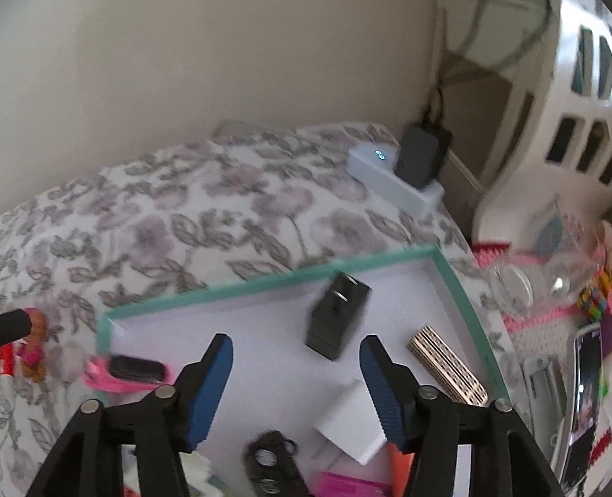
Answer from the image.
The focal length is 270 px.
closer one (point (377, 462), point (464, 130)):
point (377, 462)
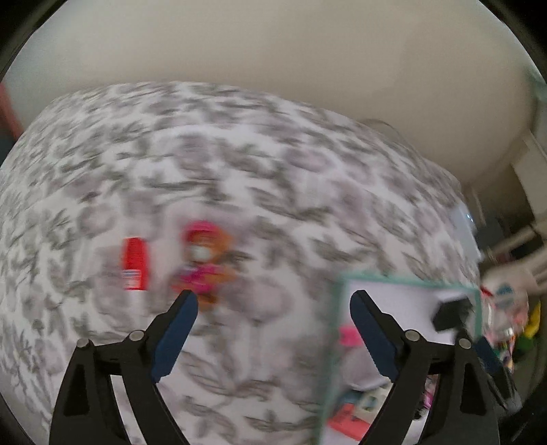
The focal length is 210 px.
closer one (point (419, 88), point (116, 220)):
point (116, 220)
